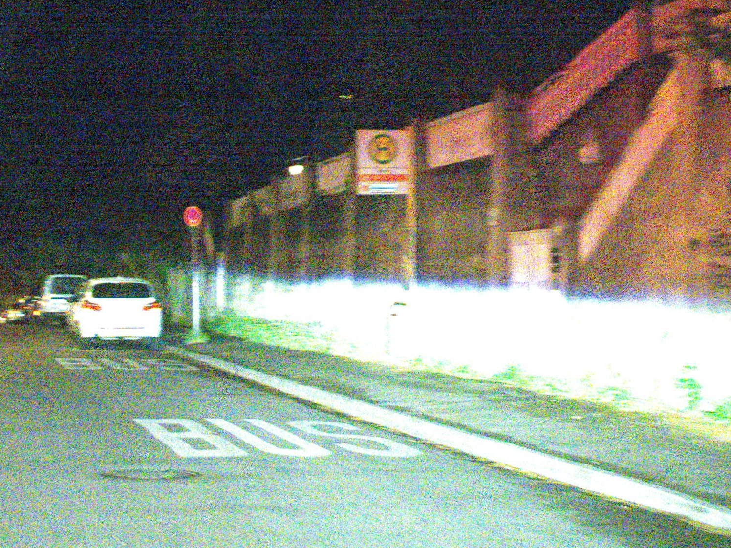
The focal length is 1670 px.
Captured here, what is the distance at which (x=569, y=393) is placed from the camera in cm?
1778

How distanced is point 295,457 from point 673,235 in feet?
15.4

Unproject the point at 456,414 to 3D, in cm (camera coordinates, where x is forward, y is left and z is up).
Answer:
(1674, -90, -140)

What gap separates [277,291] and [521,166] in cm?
1669

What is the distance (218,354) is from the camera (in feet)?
102

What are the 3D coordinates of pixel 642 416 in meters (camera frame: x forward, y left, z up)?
(15.34, -2.54, -1.30)

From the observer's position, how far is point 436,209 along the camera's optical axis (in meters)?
24.0

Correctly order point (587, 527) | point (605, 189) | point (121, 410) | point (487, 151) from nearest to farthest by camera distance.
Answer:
point (587, 527)
point (121, 410)
point (605, 189)
point (487, 151)

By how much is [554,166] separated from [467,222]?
7.10 ft

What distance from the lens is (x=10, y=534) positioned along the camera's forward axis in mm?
9751

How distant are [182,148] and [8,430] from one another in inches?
1510

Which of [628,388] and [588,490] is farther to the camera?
[628,388]

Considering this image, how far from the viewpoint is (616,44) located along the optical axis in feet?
69.2

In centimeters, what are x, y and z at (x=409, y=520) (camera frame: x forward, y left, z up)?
(1017, -27, -149)

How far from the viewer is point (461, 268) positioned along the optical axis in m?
22.8

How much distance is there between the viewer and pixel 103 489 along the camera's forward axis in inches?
463

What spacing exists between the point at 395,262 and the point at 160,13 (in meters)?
39.1

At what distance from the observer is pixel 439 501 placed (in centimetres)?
1133

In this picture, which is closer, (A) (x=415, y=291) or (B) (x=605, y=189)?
(B) (x=605, y=189)

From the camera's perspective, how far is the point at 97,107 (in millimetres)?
60491

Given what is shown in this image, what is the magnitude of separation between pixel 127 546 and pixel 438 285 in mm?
14924

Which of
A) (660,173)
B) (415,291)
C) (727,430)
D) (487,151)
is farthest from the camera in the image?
(415,291)

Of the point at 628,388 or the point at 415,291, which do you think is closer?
the point at 628,388
